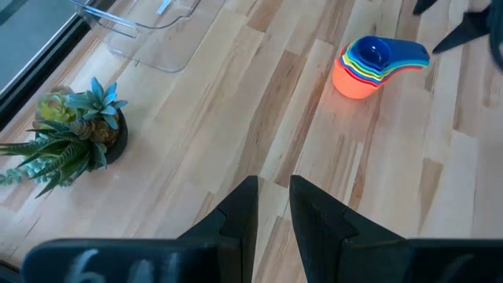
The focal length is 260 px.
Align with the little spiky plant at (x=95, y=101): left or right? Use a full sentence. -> To bring the tool in line with the little spiky plant at (x=95, y=101), nudge it left.
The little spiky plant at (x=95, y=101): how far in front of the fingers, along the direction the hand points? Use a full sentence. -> For the fingertips to be even with the little spiky plant at (x=95, y=101), the arm must advance 19.4 centimeters.
